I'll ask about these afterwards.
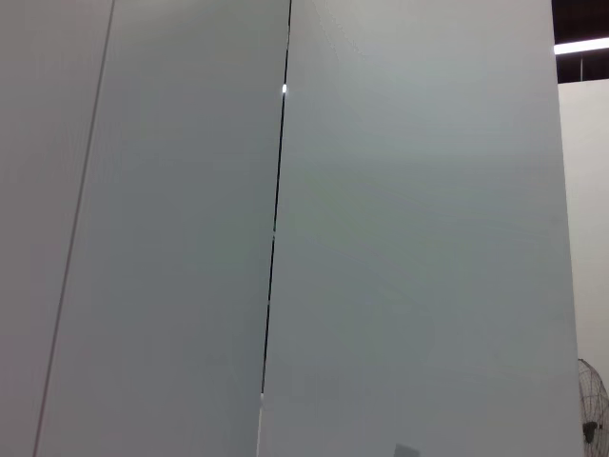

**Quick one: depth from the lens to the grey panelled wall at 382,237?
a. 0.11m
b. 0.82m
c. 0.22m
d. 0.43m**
b

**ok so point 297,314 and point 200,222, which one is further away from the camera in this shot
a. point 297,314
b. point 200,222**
a

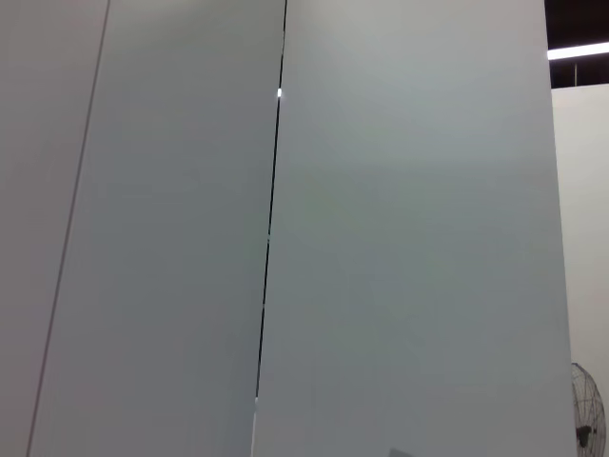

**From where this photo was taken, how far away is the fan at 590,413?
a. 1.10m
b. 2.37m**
b

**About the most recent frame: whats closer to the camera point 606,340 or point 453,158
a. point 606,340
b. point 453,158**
b

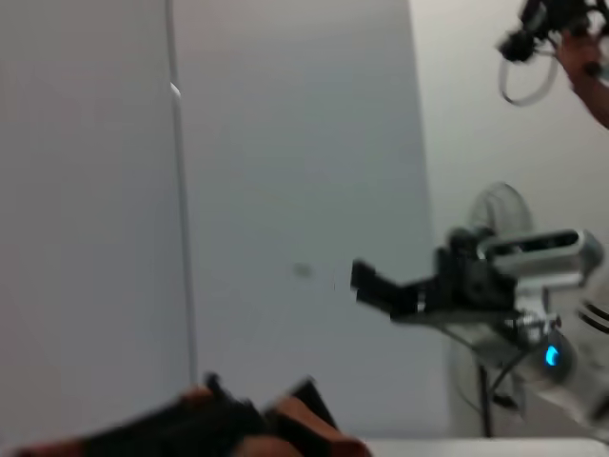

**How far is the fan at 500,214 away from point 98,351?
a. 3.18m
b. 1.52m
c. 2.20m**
c

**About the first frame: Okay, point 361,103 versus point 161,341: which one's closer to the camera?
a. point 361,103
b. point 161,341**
b

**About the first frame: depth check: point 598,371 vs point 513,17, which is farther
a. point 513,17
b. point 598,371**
b

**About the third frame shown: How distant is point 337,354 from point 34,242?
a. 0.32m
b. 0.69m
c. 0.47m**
c

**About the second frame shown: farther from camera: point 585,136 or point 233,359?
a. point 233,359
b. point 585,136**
b

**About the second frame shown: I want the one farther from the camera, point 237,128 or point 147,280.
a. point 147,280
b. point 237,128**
b

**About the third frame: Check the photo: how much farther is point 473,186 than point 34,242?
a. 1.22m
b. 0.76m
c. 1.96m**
c

